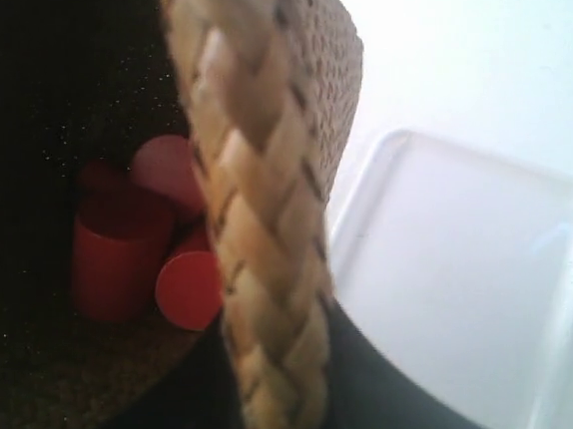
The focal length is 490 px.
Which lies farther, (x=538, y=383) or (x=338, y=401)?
(x=538, y=383)

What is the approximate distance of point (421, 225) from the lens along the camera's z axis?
425mm

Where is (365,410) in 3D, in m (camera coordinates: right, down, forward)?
(0.010, 0.025, 0.066)

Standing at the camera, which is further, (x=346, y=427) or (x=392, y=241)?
(x=392, y=241)

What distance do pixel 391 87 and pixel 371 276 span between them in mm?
193

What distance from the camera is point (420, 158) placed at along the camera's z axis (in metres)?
0.450

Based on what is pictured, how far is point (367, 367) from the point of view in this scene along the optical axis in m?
0.079

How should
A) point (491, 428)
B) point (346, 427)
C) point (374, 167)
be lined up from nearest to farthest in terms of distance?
1. point (346, 427)
2. point (491, 428)
3. point (374, 167)

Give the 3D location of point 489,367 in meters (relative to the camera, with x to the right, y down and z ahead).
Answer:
(0.150, 0.113, 0.379)

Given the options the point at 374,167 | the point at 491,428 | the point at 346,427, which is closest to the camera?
the point at 346,427

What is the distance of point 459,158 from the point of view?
446mm

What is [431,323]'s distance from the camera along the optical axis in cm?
39.4

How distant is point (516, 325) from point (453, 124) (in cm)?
18.4

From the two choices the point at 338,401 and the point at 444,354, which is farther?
the point at 444,354

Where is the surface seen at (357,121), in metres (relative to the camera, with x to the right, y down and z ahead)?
(0.069, -0.090, 0.471)

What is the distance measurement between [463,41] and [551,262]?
9.23 inches

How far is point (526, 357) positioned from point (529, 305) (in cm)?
4.0

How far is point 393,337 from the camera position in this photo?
0.393 meters

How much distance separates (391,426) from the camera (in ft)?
0.203

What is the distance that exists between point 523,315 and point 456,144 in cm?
15.7

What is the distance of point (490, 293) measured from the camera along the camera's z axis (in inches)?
15.73

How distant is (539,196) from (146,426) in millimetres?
434

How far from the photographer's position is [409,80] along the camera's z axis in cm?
48.4
